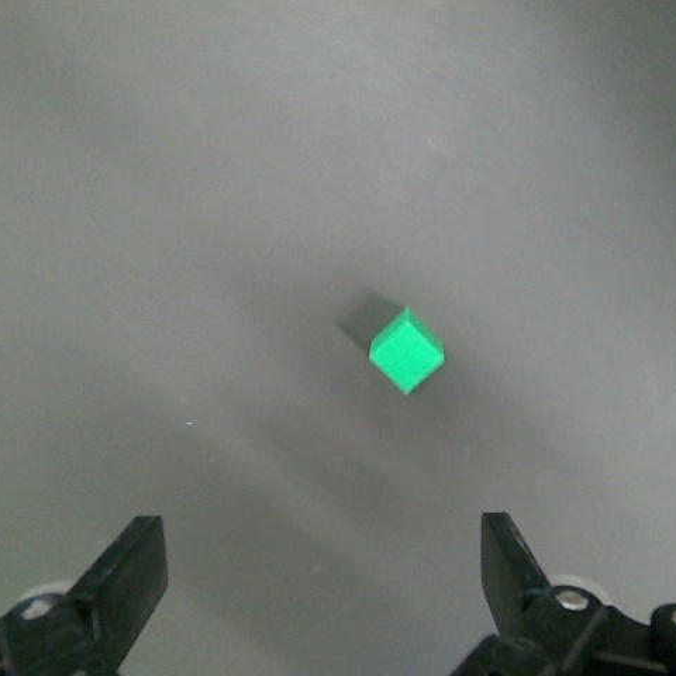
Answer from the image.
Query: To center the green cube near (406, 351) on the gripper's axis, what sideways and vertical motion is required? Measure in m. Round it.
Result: right by 0.04; up by 0.04
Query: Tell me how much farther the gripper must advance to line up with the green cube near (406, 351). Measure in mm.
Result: 190
